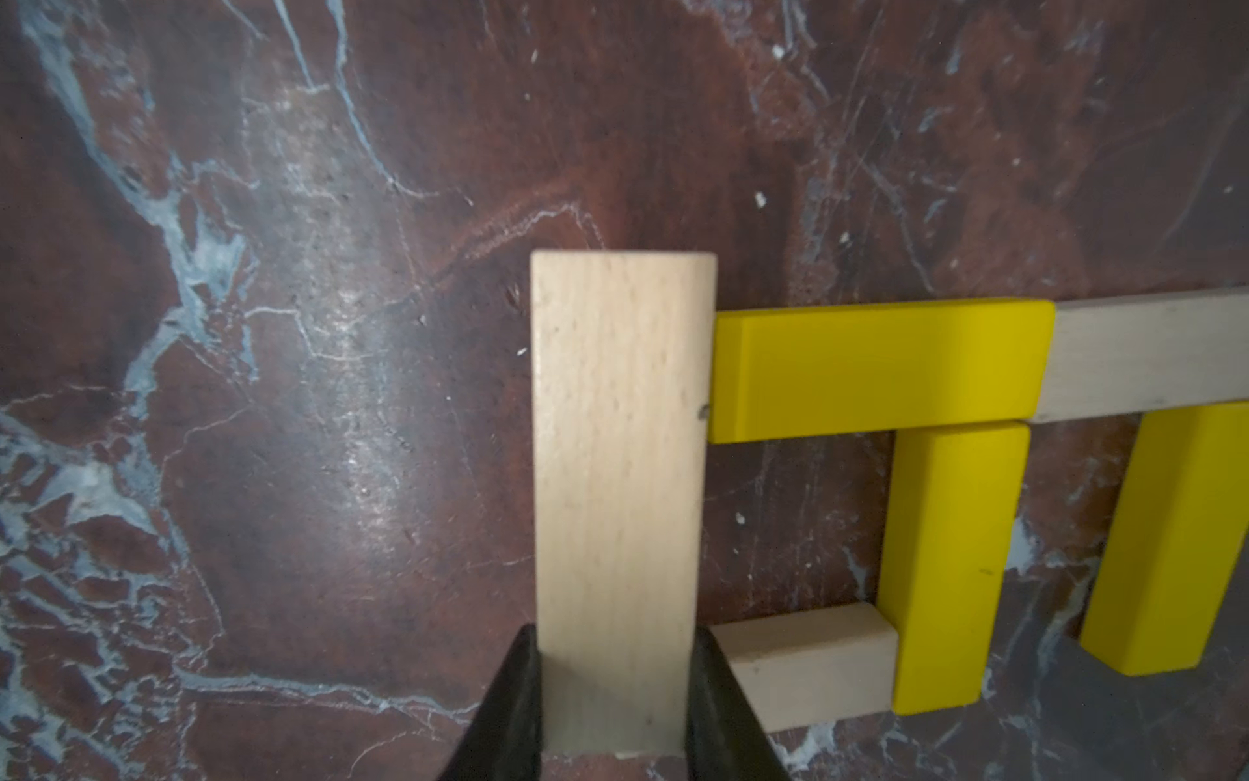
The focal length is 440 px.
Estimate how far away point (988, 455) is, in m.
0.122
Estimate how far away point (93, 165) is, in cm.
9.5
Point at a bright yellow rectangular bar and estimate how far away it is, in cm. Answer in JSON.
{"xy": [956, 481], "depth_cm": 12.3}
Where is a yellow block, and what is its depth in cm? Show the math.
Location: (865, 367)
Opposite edges: (878, 304), (884, 429)
Size in pixels = sqrt((884 - 878)^2 + (429 - 304)^2) = 125 px
True size ≈ 3.1 cm
Distance from the camera = focal length * true size / size in pixels = 440 * 3.1 / 125 = 10.9 cm
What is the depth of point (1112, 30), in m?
0.112
